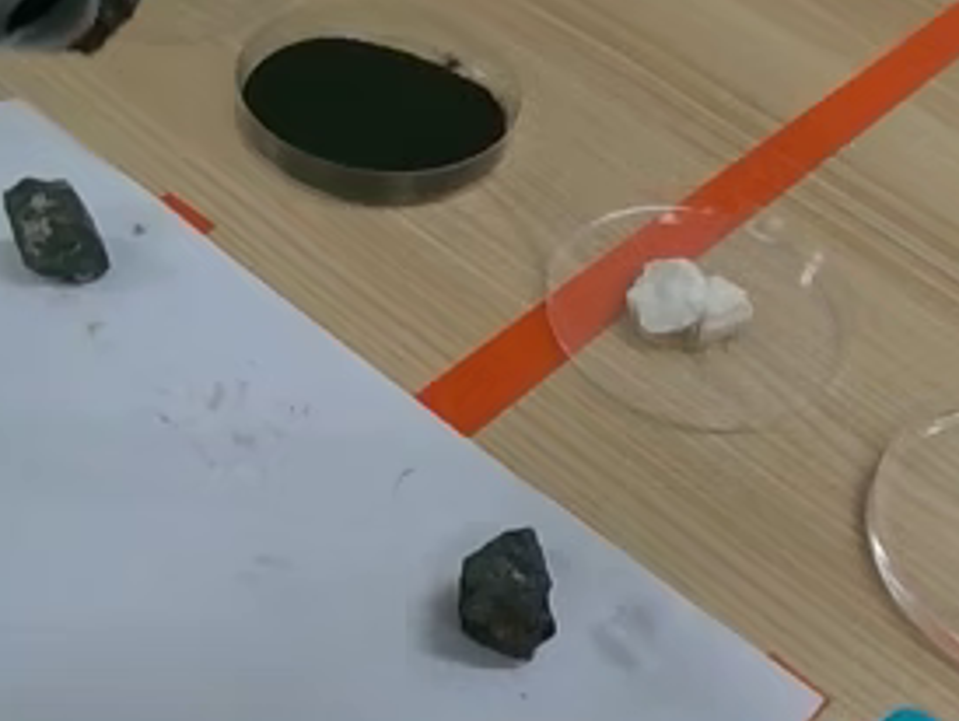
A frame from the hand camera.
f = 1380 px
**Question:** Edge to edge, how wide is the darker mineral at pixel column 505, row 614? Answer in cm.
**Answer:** Just about 2.0 cm.

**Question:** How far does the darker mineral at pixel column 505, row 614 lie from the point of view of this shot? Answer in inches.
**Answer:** Approximately 12.5 in.

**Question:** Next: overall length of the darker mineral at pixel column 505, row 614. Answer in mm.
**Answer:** I'd put the darker mineral at pixel column 505, row 614 at 29 mm.

